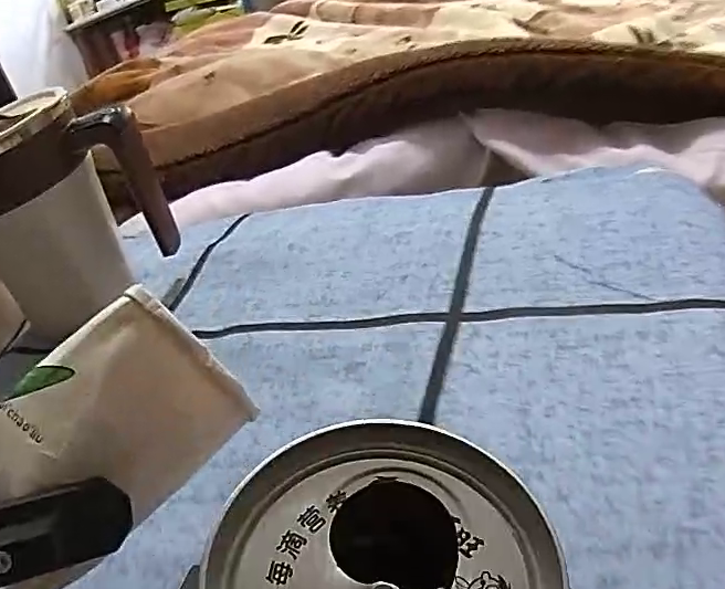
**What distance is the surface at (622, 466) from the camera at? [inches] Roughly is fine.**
8 in.

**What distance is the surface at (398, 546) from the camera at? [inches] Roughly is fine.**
4 in.

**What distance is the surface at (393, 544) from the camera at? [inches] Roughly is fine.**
4 in.

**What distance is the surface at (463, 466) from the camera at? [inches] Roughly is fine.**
4 in.

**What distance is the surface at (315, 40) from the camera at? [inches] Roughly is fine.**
52 in.

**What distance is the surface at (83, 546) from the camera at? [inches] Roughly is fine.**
5 in.

